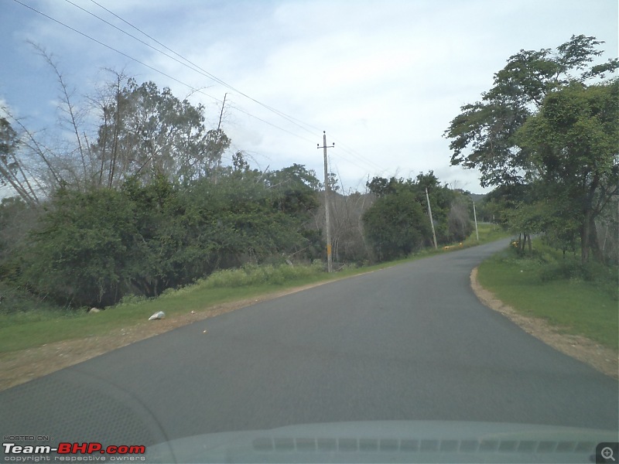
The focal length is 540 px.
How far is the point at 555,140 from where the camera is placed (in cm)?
1788

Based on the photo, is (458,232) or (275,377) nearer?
(275,377)

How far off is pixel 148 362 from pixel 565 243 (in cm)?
1979

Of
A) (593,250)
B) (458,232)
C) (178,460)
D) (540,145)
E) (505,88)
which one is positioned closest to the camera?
(178,460)

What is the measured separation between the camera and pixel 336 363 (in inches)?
322

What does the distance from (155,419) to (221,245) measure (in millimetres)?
22205

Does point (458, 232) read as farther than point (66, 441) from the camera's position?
Yes

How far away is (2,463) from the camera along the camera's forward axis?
16.9 ft

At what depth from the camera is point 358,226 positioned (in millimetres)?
54219

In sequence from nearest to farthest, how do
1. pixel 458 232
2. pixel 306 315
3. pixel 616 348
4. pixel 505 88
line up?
pixel 616 348
pixel 306 315
pixel 505 88
pixel 458 232

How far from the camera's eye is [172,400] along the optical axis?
21.4 ft

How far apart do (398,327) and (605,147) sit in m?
10.5

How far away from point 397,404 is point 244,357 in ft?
11.0

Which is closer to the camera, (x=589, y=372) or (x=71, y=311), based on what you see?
(x=589, y=372)

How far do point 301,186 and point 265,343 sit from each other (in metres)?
30.6

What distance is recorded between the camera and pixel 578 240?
2459 cm

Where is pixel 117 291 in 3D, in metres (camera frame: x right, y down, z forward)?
(-9.24, 2.88, 25.94)

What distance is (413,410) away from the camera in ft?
19.4

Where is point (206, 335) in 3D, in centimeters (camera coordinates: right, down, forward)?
(-209, 210, 1099)

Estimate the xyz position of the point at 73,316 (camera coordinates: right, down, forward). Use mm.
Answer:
(-8018, 2883, 18375)

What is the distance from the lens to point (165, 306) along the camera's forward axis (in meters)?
16.6

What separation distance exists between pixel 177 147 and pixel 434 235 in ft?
112

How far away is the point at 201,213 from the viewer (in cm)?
2792
